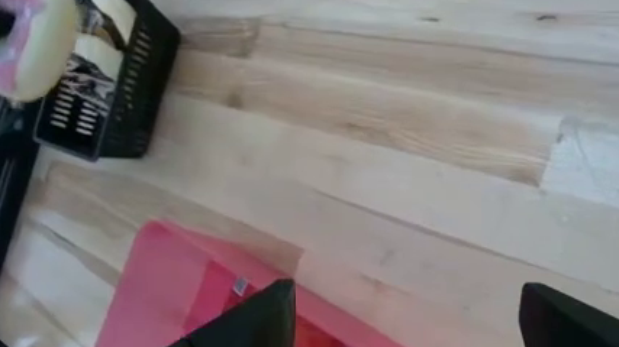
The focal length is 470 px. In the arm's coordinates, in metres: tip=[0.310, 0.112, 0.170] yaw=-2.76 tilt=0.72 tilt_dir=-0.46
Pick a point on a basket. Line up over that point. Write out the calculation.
Basket: at (107, 81)
Where the gripper would land: (548, 296)
Offset right in the image ≈ -0.372 m
Offset up in the image ≈ 0.196 m
Image right, in the arm's axes = (cos(yaw), sin(yaw)) = (cos(-2.76), sin(-2.76)) = (-0.928, -0.372)
Image up, in the arm's axes = (-sin(yaw), cos(yaw)) = (0.372, -0.928)
Move = offset right * image right + offset up * image up = -0.372 * (-0.928, -0.372) + 0.196 * (0.372, -0.928) = (0.418, -0.044) m
New position = tip + move = (0.310, 0.112) + (0.418, -0.044) = (0.728, 0.068) m
Distance to move = sqrt(0.418^2 + (-0.044)^2) = 0.420 m
Lined up to begin with (within 0.02 m)? 0.420 >= 0.02, so no
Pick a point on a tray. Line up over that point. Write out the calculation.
Tray: at (162, 318)
Where the gripper would land: (548, 296)
Offset right in the image ≈ -0.293 m
Offset up in the image ≈ -0.020 m
Image right, in the arm's axes = (cos(yaw), sin(yaw)) = (cos(-2.76), sin(-2.76)) = (-0.928, -0.372)
Image up, in the arm's axes = (-sin(yaw), cos(yaw)) = (0.372, -0.928)
Move = offset right * image right + offset up * image up = -0.293 * (-0.928, -0.372) + (-0.020) * (0.372, -0.928) = (0.264, 0.128) m
New position = tip + move = (0.310, 0.112) + (0.264, 0.128) = (0.574, 0.240) m
Distance to move = sqrt(0.264^2 + 0.128^2) = 0.293 m
Lined up to begin with (within 0.02 m)? 0.293 >= 0.02, so no
